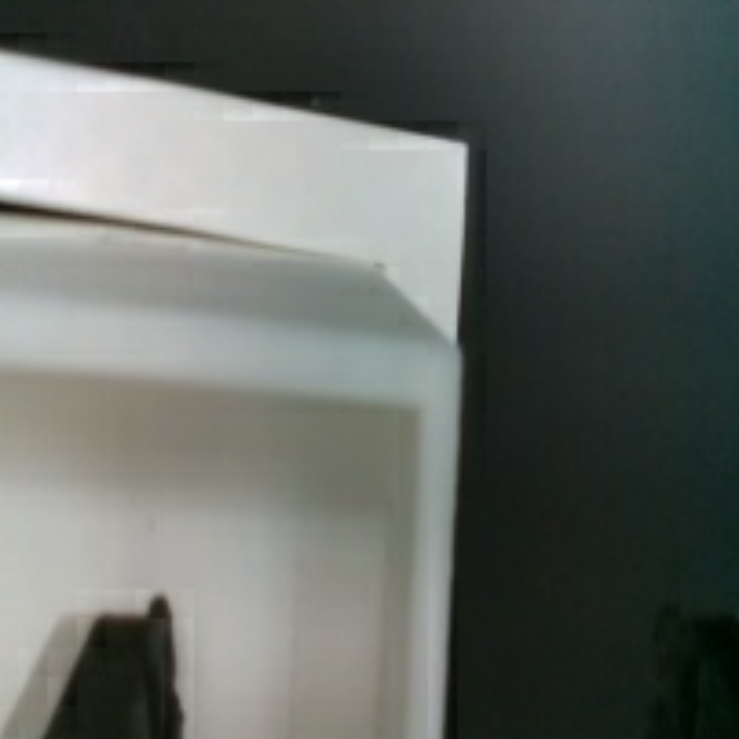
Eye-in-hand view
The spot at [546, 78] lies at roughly 17.9cm from the camera.
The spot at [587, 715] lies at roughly 19.9cm from the camera.
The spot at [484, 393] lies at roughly 18.6cm from the camera.
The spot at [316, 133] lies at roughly 14.7cm from the camera.
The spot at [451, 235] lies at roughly 15.2cm from the camera.
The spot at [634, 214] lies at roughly 18.5cm from the camera.
